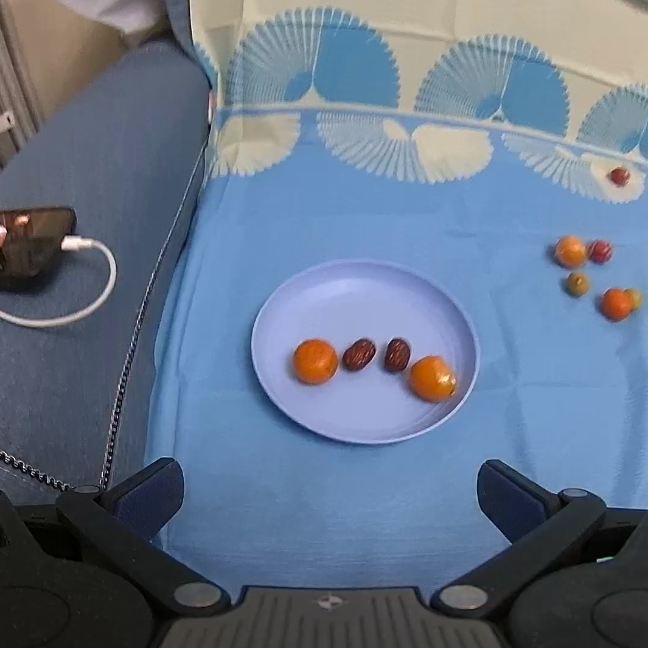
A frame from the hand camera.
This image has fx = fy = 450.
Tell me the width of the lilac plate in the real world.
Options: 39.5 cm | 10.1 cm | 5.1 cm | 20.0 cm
20.0 cm
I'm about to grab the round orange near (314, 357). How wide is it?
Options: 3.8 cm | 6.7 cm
3.8 cm
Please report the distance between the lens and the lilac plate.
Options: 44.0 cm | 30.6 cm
44.0 cm
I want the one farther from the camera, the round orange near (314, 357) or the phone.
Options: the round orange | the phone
the round orange
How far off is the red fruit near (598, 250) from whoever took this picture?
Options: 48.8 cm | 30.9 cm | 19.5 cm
48.8 cm
